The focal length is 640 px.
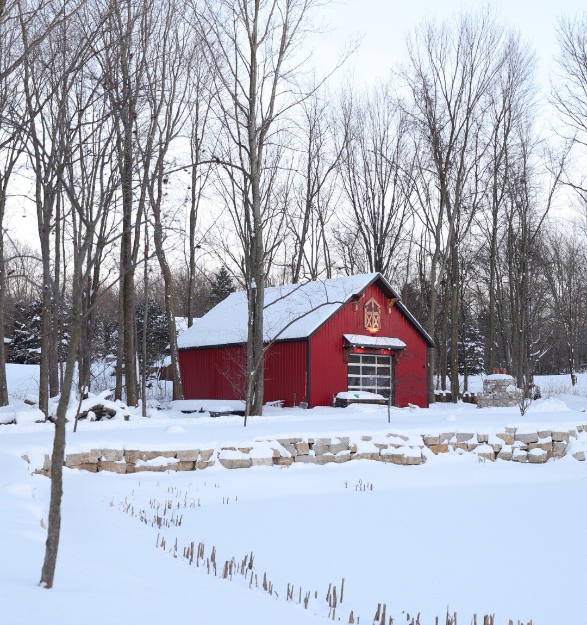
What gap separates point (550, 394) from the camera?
1035 inches

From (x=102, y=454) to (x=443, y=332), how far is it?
80.6 ft

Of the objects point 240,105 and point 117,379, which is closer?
point 240,105

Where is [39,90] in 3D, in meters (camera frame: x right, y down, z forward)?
(-4.26, -3.73, 10.75)

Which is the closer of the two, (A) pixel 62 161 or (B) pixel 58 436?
(B) pixel 58 436

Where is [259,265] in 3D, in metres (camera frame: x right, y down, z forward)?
(-0.83, -1.14, 15.62)

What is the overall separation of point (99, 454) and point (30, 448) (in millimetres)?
954

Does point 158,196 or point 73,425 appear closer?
point 73,425

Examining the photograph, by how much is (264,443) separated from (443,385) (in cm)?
2348

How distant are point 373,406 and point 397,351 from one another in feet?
12.2

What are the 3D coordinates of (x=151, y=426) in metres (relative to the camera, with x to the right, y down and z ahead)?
(-2.62, 2.09, 11.81)

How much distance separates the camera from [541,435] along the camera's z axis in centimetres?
1243

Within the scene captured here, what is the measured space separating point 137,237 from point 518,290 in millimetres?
17506

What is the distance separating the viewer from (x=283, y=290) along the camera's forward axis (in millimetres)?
22594

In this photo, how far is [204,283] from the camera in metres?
45.0

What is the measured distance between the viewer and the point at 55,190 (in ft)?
16.4

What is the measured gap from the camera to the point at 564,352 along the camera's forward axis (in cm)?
4666

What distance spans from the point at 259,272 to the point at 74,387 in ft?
48.9

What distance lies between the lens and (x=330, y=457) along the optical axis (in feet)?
34.6

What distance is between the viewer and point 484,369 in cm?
4472

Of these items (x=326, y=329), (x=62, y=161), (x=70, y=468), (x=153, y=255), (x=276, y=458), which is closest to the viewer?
(x=153, y=255)

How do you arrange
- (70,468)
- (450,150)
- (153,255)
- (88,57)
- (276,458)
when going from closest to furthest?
(153,255), (88,57), (70,468), (276,458), (450,150)

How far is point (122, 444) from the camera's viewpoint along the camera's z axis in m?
8.96
